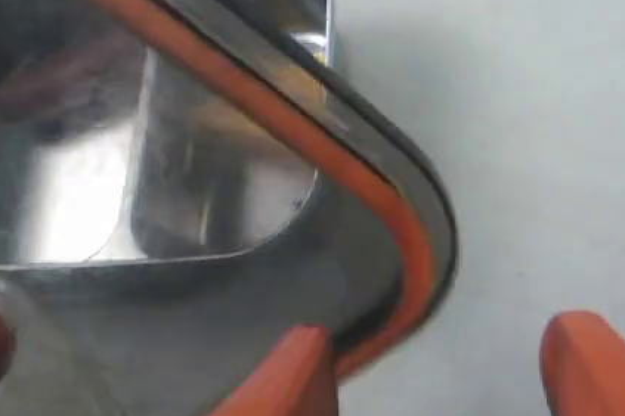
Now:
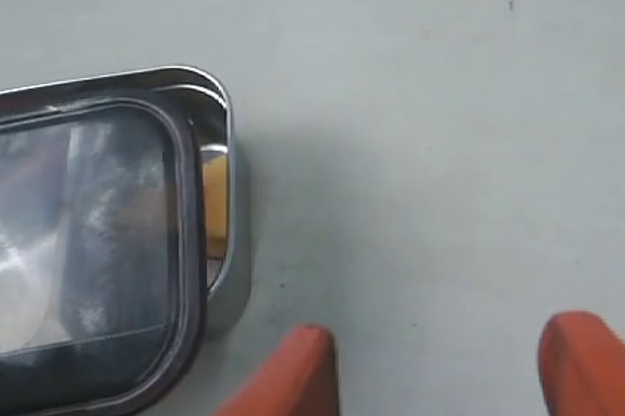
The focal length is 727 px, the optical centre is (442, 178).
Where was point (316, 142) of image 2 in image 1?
[425, 40]
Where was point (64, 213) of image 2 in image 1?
[144, 93]
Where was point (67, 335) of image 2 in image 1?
[138, 241]
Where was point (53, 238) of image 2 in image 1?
[130, 128]
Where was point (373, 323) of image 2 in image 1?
[474, 261]
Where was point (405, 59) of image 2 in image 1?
out of view
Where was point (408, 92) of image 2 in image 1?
out of view
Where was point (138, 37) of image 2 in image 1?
out of view
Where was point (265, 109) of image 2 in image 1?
out of view
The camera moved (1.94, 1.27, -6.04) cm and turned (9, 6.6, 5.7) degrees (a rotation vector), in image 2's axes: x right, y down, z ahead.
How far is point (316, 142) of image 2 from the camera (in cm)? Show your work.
Match in image 1: (425, 40)
Lens distortion: small
Without the rotation = (425, 40) rotated by (-9, -6.6, -5.7) degrees = (334, 161)
Shift in y = 161 − 142 = 19 px
Pixels from centre = 161 − 178 = -17 px
Depth = (focal length × move down − pixels from centre × move ahead) / shift = (727 × 1.27 − (-17) × (-6.04)) / 19 = (923.29 − 102.68) / 19 = 820.61 / 19 = 43.2 cm
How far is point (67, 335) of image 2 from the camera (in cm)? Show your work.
Match in image 1: (138, 241)
Lens distortion: small
Without the rotation = (138, 241) rotated by (-9, -6.6, -5.7) degrees = (37, 403)
Shift in y = 403 − 335 = 68 px
Pixels from centre = 403 − 178 = 225 px
Depth = (focal length × move down − pixels from centre × move ahead) / shift = (727 × 1.27 − 225 × (-6.04)) / 68 = (923.29 − (-1359)) / 68 = 2282.29 / 68 = 33.6 cm
